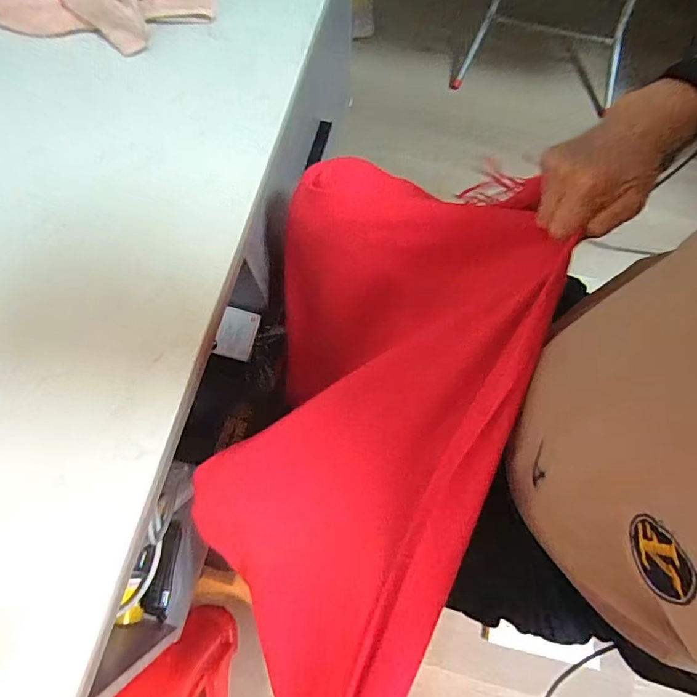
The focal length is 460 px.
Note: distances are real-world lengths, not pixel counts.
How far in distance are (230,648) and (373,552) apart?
0.519 metres

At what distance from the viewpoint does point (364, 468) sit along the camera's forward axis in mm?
431

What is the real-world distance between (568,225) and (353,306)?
243mm

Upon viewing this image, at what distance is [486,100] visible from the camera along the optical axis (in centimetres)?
117.7

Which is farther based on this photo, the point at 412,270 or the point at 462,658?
the point at 462,658

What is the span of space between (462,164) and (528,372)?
85.6cm

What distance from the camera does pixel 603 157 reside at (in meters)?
0.383

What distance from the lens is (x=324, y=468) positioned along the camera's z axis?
0.440 m

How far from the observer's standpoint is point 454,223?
1.478 ft

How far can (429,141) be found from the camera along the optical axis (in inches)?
43.15

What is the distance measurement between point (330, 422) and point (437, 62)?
1.186 meters

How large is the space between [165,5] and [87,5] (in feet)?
0.292

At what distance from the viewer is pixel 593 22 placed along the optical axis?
1308 mm

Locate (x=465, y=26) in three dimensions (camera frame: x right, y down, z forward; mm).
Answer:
(326, -893, 1281)

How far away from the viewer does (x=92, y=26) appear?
0.563 metres

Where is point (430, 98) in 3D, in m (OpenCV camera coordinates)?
(0.208, -0.639, 1.178)

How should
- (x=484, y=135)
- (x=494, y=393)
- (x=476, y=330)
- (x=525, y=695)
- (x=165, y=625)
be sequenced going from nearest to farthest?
(x=494, y=393)
(x=476, y=330)
(x=165, y=625)
(x=525, y=695)
(x=484, y=135)

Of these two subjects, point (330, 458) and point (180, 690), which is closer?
point (330, 458)

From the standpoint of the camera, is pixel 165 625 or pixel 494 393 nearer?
pixel 494 393

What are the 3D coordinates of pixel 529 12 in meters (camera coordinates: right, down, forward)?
(0.474, -0.883, 1.211)

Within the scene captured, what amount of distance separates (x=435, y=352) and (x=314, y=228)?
0.207 metres

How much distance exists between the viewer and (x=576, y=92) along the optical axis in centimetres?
121.4

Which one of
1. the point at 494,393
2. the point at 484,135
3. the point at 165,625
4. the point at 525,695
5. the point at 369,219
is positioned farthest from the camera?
the point at 484,135
